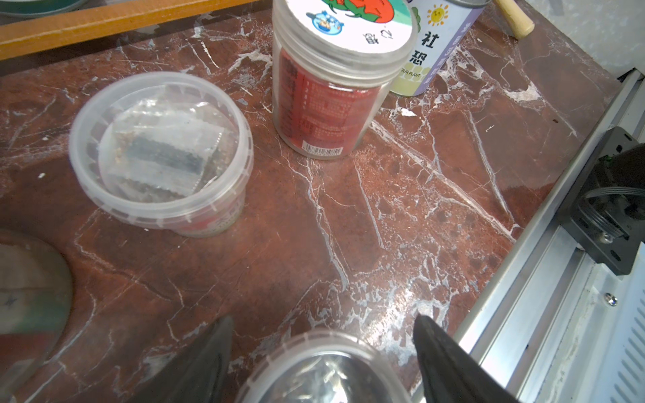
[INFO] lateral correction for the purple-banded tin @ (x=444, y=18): Right.
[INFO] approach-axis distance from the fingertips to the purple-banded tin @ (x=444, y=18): 5.9 inches.
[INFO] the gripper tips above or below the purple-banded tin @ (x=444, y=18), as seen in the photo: Below.
